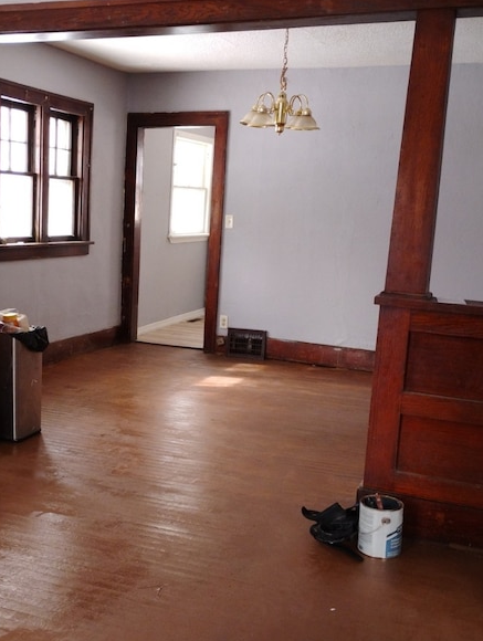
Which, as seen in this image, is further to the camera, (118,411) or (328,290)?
(328,290)

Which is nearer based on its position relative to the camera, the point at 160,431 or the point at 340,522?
the point at 340,522

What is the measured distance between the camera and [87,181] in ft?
21.7

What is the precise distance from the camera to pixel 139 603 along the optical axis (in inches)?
100

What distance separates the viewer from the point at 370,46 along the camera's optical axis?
5594mm

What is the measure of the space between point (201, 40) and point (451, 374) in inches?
141

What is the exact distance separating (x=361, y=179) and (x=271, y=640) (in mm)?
4913

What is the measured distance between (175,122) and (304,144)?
1340 mm

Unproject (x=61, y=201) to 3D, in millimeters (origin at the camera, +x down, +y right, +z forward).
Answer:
(-1100, -1670, 6496)

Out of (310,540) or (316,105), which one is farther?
(316,105)

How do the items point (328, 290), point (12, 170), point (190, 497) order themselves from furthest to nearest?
1. point (328, 290)
2. point (12, 170)
3. point (190, 497)

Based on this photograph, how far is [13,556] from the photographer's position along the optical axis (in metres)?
2.82

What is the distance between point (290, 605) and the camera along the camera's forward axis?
2.62 metres

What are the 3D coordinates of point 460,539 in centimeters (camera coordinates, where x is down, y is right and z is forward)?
(98, 97, 318)

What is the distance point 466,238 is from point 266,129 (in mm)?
2102

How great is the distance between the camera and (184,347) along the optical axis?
743cm

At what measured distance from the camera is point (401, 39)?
209 inches

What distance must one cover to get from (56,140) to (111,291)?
64.5 inches

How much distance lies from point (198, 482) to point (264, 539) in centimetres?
69

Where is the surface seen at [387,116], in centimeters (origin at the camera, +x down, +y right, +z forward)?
(-182, 130, 643)

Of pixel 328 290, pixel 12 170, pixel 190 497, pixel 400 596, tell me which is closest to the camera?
pixel 400 596

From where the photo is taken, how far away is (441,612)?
2.65 meters

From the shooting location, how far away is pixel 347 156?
658 centimetres
